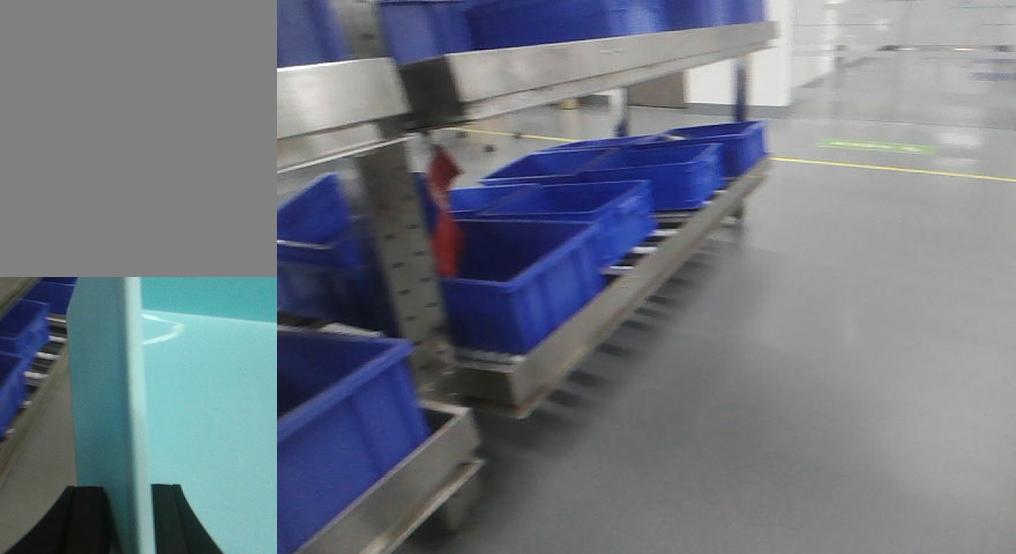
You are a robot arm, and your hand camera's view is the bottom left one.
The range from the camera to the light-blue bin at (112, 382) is 111 mm.
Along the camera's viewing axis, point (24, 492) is 1065 mm out.
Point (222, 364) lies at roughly 228 mm from the camera.
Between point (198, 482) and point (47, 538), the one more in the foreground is point (47, 538).
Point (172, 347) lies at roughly 243 mm from the camera.
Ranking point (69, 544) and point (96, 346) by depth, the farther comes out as point (96, 346).
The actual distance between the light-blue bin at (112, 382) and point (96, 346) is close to 29 mm.
